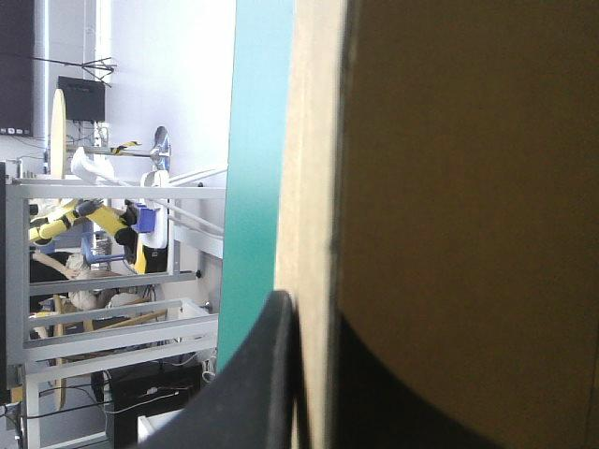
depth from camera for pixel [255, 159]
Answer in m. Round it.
0.54 meters
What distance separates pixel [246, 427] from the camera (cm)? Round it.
6 centimeters
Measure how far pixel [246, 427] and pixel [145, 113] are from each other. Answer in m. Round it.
4.54 meters
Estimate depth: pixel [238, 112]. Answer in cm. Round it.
58 centimeters
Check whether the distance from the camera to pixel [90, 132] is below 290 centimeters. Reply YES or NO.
NO
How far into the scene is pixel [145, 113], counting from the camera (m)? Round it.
4.30 meters
